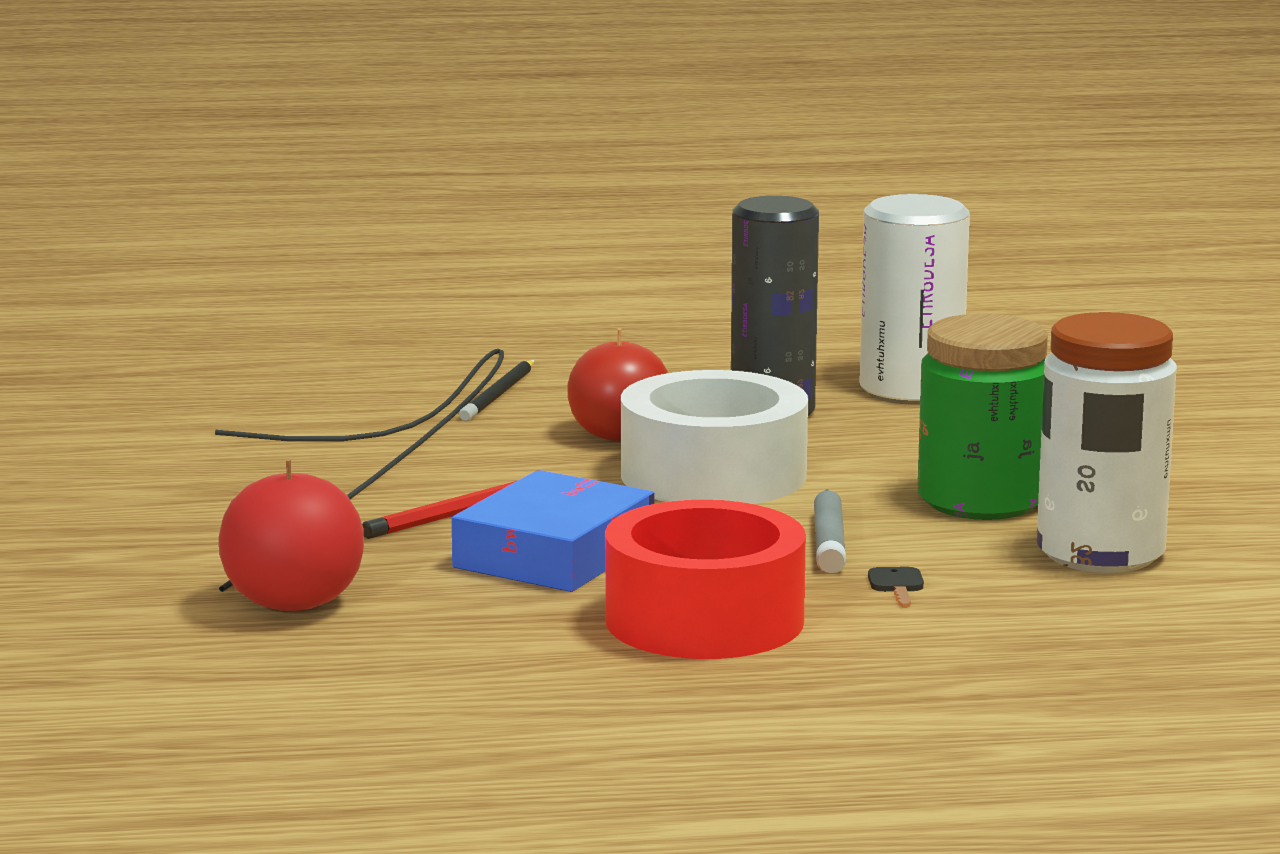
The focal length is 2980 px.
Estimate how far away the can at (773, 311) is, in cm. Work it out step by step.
Actual span ~ 11.0 cm
Endpoints: (773, 376), (775, 196)
Apparent span = sqrt((775 - 773)**2 + (376 - 196)**2) = 180 px
Distance from the camera = focal length * actual span / apparent span = 2980 * 11.0 / 180 = 182.1 cm
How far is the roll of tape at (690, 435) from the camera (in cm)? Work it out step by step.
Actual span ~ 10.6 cm
Endpoints: (621, 434), (806, 438)
Apparent span = sqrt((806 - 621)**2 + (438 - 434)**2) = 185 px
Distance from the camera = focal length * actual span / apparent span = 2980 * 10.6 / 185 = 170.7 cm
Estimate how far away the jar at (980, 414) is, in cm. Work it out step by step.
Actual span ~ 11.6 cm
Endpoints: (974, 518), (986, 314)
Apparent span = sqrt((986 - 974)**2 + (518 - 314)**2) = 204 px
Distance from the camera = focal length * actual span / apparent span = 2980 * 11.6 / 204 = 169.5 cm
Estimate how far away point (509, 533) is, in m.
1.579
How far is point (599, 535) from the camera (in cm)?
158.5
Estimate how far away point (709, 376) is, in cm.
177.3
